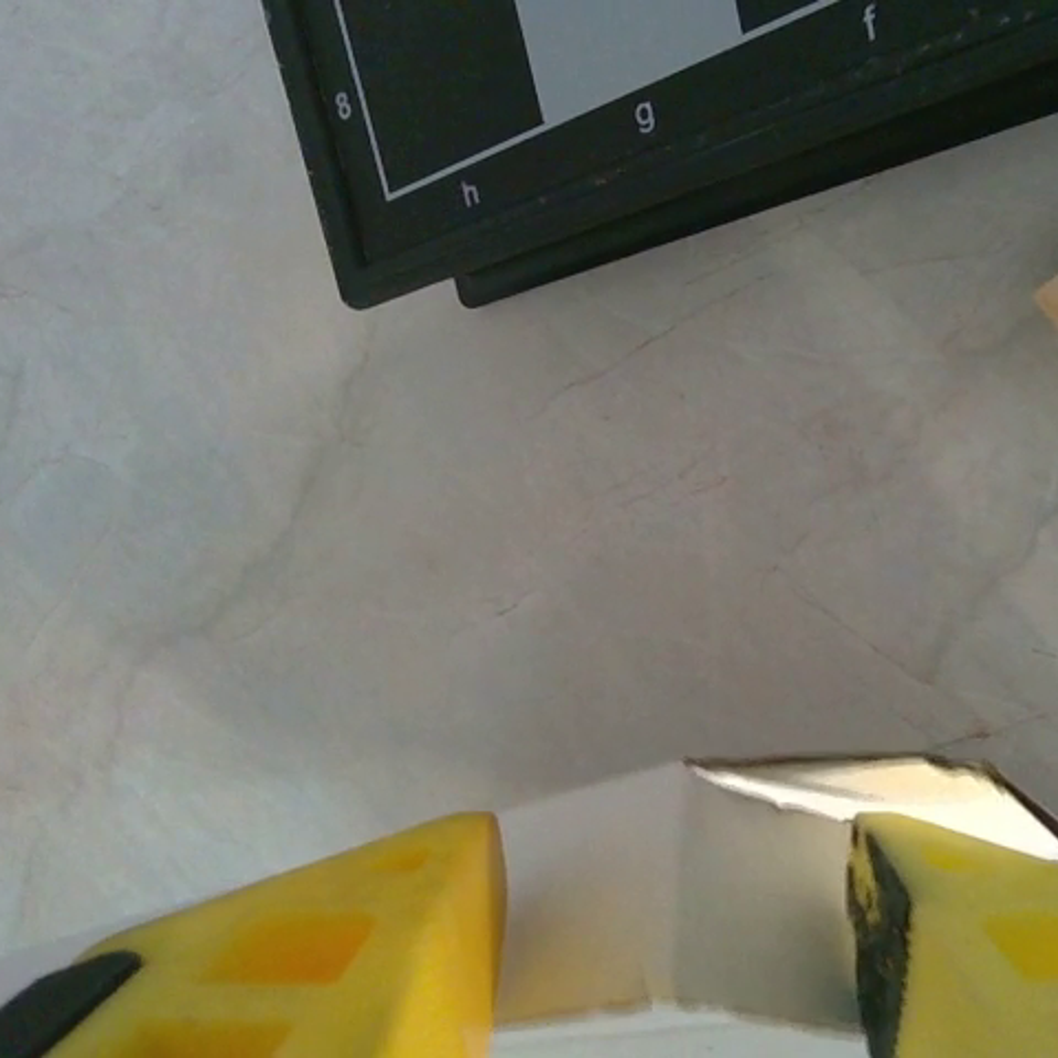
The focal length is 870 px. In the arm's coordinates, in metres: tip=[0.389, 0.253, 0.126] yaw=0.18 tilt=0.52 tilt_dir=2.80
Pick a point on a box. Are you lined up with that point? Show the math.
Box: pixel (691, 880)
Going straight down, the gripper lands at: (673, 858)
Error right in the image ≈ 0.005 m
Error up in the image ≈ 0.002 m
Image right, in the arm's axes = (cos(yaw), sin(yaw)) = (cos(0.18), sin(0.18)) = (0.984, 0.179)
Image up, in the arm's axes = (-sin(yaw), cos(yaw)) = (-0.179, 0.984)
Move = error right × image right + error up × image up = 0.005 × (0.984, 0.179) + 0.002 × (-0.179, 0.984) = (0.005, 0.003) m
New position = tip + move = (0.389, 0.253) + (0.005, 0.003) = (0.394, 0.256) m
Distance to move = √(0.005² + 0.003²) = 0.006 m
Lined up (within 0.02 m)? 0.006 < 0.02, so yes
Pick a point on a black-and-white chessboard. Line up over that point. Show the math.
Black-and-white chessboard: pixel (627, 91)
Going straight down, the gripper lands at: (673, 858)
Error right in the image ≈ -0.040 m
Error up in the image ≈ 0.097 m
Image right, in the arm's axes = (cos(yaw), sin(yaw)) = (cos(0.18), sin(0.18)) = (0.984, 0.179)
Image up, in the arm's axes = (-sin(yaw), cos(yaw)) = (-0.179, 0.984)
Move = error right × image right + error up × image up = -0.040 × (0.984, 0.179) + 0.097 × (-0.179, 0.984) = (-0.057, 0.088) m
New position = tip + move = (0.389, 0.253) + (-0.057, 0.088) = (0.332, 0.341) m
Distance to move = √((-0.057)² + 0.088²) = 0.105 m
Lined up before moving (within 0.02 m)? 0.105 ≥ 0.02, so no
